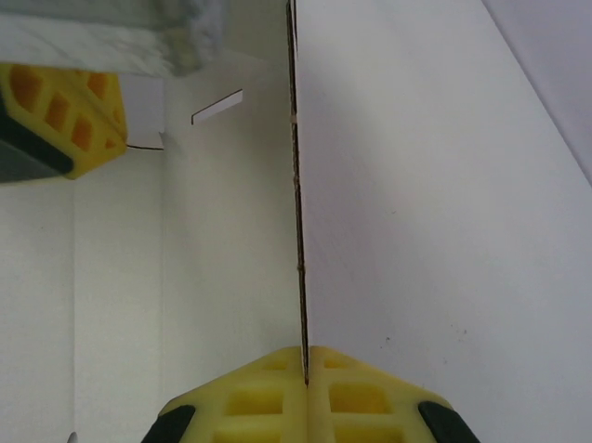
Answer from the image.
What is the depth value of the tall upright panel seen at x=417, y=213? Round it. 0.29 metres
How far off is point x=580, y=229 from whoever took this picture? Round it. 0.37 metres
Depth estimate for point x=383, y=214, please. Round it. 0.28 metres
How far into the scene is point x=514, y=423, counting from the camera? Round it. 0.28 metres
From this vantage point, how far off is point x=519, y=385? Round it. 0.29 metres
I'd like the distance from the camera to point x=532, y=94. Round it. 0.39 metres
